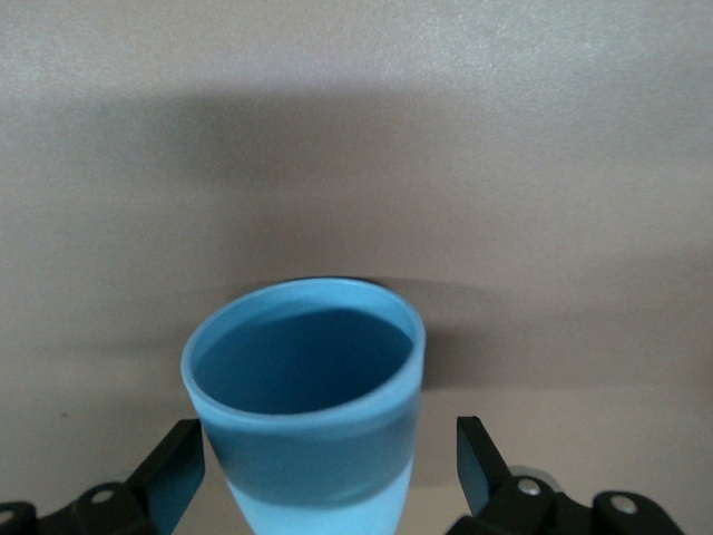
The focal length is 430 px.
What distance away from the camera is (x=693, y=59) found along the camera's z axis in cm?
14.1

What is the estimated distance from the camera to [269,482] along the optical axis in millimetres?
131

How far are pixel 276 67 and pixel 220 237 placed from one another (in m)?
0.069

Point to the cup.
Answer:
(306, 407)

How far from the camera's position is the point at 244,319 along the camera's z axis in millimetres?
173

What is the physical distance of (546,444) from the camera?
20.7 centimetres

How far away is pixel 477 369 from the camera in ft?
0.631

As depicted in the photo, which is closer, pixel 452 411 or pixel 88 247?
pixel 88 247

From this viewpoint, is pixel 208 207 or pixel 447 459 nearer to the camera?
pixel 208 207

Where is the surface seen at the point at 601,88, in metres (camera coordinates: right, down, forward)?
(0.083, -0.062, 0.146)

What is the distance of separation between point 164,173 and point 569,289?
0.168 metres

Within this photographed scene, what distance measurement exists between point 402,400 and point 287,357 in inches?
2.55

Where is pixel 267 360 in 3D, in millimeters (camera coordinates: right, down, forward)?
(-38, 38, 179)

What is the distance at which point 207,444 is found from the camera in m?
0.214

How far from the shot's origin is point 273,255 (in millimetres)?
177

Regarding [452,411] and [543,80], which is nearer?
[543,80]

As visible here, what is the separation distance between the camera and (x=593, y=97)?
0.484 feet

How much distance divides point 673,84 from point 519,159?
0.054 m
